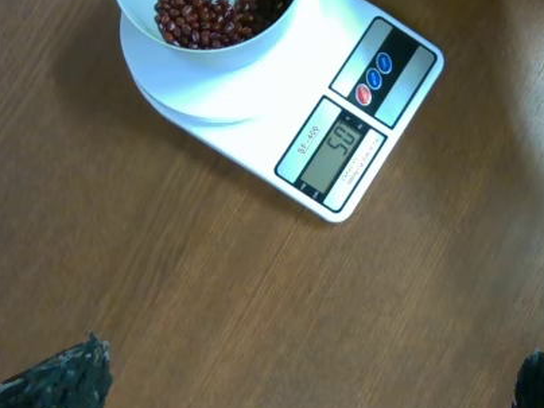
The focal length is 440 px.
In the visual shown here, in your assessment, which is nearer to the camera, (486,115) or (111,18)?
(486,115)

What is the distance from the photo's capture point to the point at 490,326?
294 mm

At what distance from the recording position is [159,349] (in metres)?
0.322

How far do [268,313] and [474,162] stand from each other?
7.46 inches

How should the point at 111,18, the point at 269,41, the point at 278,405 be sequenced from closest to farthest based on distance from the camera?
the point at 269,41 < the point at 278,405 < the point at 111,18

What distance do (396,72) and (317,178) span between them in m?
0.099

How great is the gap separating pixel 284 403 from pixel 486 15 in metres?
0.333

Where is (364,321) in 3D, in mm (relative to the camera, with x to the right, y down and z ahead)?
(66, 84, 306)

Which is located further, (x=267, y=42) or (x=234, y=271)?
(x=234, y=271)

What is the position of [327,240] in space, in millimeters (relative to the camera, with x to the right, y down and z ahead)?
(42, 27, 319)

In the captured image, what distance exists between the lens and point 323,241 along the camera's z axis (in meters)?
0.319

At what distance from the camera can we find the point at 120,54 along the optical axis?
0.367 meters

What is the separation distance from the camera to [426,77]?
1.033 ft

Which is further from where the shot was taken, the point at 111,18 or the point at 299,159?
the point at 111,18

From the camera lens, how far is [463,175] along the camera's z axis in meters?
0.314

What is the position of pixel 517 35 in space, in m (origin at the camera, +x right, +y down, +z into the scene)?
(0.193, -0.133, 0.327)

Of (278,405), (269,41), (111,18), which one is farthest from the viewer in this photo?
(111,18)

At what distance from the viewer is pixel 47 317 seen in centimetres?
33.7

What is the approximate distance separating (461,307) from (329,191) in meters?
0.126

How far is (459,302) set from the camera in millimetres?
300

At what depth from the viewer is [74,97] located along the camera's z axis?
36.5 centimetres

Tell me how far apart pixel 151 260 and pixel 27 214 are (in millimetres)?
104

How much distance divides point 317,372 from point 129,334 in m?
0.138
